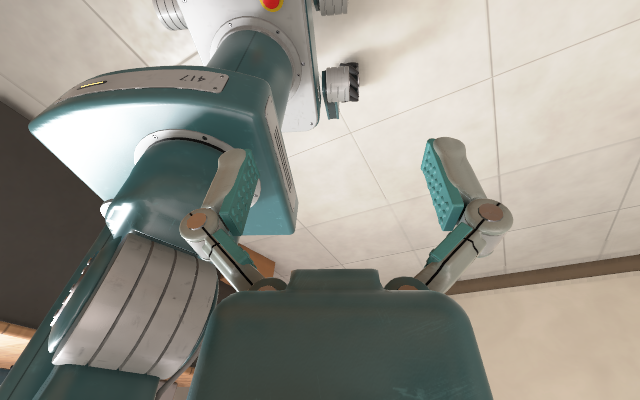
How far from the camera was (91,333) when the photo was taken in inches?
8.27

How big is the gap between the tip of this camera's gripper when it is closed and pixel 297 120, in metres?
0.663

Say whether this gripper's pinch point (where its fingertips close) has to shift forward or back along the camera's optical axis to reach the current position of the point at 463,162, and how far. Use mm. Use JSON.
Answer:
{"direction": "back", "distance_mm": 20}

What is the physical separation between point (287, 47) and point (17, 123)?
1433 millimetres

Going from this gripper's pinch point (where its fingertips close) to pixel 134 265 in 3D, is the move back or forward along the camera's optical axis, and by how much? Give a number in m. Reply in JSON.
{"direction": "forward", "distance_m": 0.118}

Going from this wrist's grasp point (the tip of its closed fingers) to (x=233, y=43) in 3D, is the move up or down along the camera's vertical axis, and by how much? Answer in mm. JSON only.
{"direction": "up", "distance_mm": 276}

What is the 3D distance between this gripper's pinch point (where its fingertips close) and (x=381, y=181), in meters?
1.489

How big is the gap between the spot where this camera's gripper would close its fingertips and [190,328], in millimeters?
221

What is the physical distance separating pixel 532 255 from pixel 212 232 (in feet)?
8.577

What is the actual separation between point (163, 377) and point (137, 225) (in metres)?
0.143

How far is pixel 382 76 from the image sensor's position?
111.0 centimetres

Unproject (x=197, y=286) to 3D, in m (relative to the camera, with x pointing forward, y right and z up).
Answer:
(0.263, -0.115, -0.081)

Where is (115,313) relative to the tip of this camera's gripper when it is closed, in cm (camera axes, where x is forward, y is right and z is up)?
(9.8, -16.6, -10.7)

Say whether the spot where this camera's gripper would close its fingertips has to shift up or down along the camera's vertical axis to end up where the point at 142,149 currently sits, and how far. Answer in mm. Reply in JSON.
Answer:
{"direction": "up", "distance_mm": 44}

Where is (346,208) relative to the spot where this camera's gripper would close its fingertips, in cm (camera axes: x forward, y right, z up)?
(164.9, 16.0, -7.2)

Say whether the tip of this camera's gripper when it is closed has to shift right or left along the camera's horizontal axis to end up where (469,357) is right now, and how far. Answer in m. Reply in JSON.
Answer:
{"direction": "right", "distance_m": 0.020}

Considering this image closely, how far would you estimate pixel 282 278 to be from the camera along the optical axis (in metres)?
2.622

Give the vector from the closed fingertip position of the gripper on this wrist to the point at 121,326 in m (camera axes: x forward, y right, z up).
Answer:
(0.101, -0.163, -0.118)

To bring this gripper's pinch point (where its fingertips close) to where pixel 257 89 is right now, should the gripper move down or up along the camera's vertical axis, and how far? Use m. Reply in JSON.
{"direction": "up", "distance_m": 0.113}

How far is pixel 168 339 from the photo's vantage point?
0.238 metres
